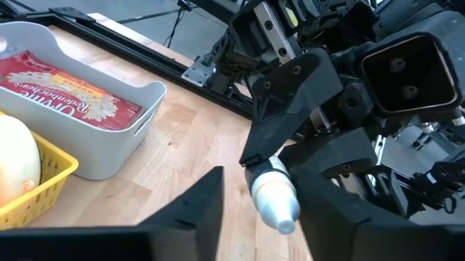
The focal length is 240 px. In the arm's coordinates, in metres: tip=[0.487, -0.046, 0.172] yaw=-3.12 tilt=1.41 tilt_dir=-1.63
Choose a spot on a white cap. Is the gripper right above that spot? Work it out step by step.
White cap: at (275, 196)
Where the gripper would land: (256, 174)
Offset right in the picture ≈ 0.001 m
Offset up in the picture ≈ -0.023 m
Picture right, in the arm's axes = (cos(yaw), sin(yaw)) = (cos(-3.12), sin(-3.12)) = (-1.000, -0.022)
Picture up, in the arm's axes = (-sin(yaw), cos(yaw)) = (0.022, -1.000)
Move = offset right × picture right + offset up × picture up = 0.001 × (-1.000, -0.022) + (-0.023) × (0.022, -1.000) = (-0.002, 0.023) m
Target = tip + move = (0.487, -0.046) + (-0.002, 0.023) = (0.485, -0.023) m
Length of the move = √((-0.002)² + 0.023²) = 0.023 m
Lined up (within 0.02 m)? 0.023 ≥ 0.02, so no
